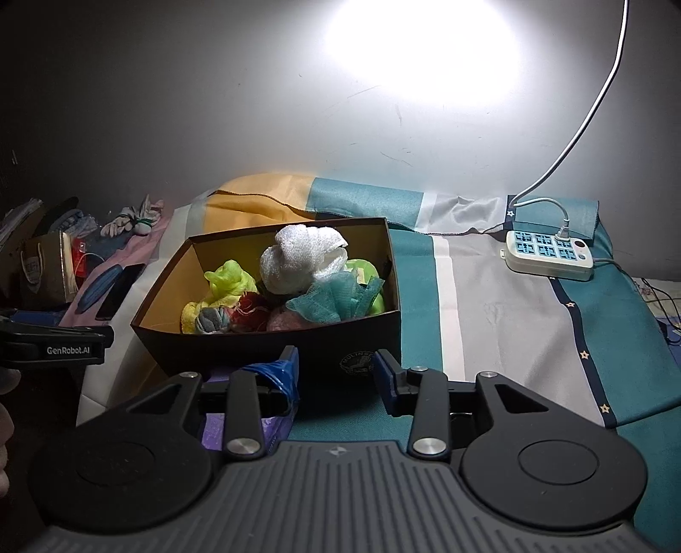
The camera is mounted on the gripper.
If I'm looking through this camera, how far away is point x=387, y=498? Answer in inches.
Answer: Maybe 1.7 inches.
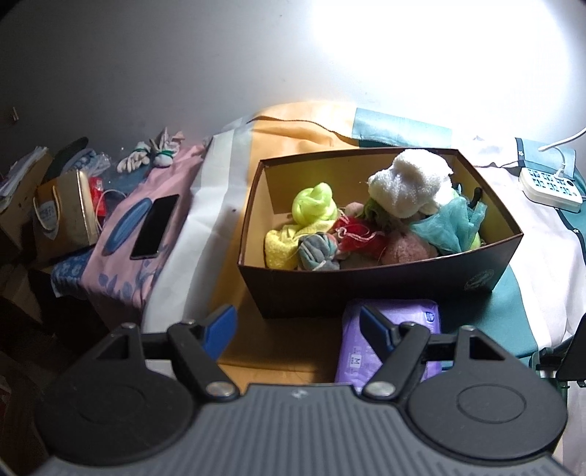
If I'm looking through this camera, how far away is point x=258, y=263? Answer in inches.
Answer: Maybe 13.5 inches.
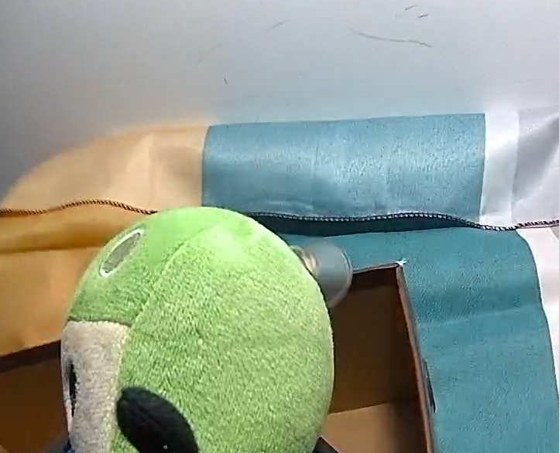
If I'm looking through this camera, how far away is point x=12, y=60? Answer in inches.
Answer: Maybe 20.9 inches.
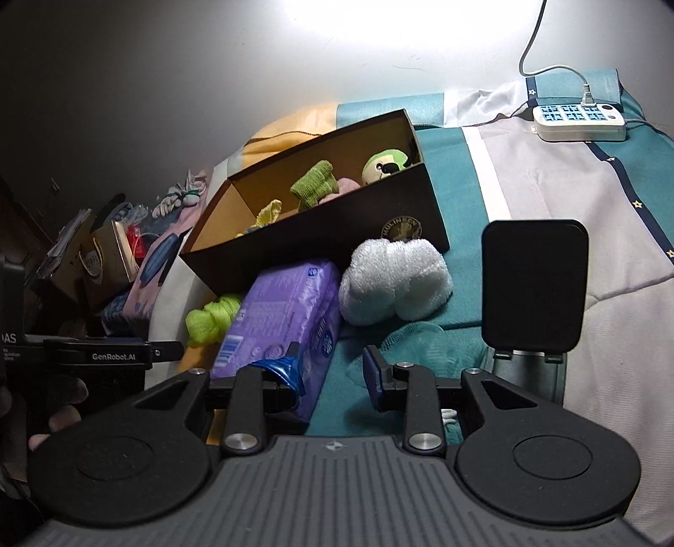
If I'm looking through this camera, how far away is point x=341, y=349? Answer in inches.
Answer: Maybe 12.3 inches.
